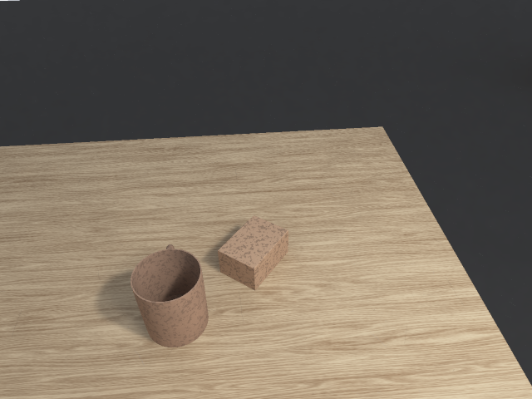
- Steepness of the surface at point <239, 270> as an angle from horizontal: 90°
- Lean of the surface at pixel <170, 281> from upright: 1°
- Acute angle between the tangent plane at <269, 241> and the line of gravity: 90°
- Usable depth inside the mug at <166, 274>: 0.093 meters
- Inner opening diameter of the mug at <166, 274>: 0.085 meters
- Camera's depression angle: 39°
